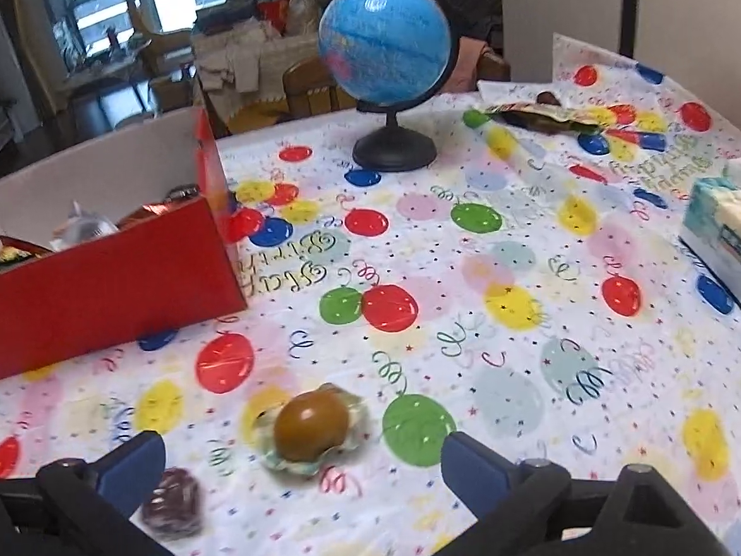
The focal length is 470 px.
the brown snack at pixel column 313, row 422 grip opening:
4.6 cm
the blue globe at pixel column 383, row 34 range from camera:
36.1 cm
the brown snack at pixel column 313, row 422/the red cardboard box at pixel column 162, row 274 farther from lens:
The red cardboard box
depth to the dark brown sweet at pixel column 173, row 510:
23.6 cm
